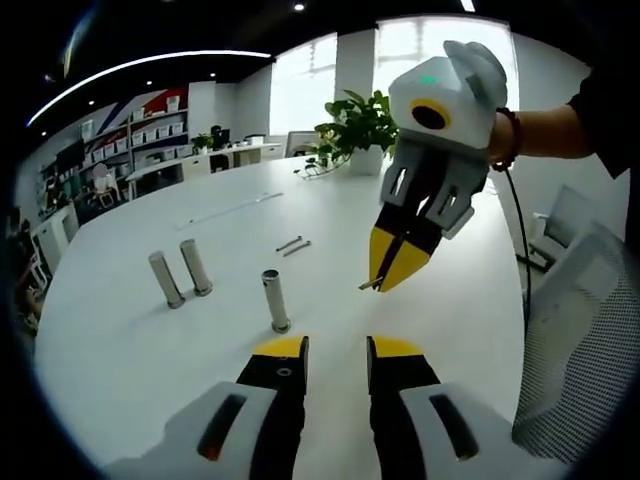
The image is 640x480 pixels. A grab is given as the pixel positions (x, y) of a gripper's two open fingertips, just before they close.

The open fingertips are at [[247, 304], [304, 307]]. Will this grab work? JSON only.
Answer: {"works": true}

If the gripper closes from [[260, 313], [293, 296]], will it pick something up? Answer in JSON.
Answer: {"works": true}

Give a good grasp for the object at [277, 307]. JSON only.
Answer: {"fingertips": [[259, 296], [294, 308]]}

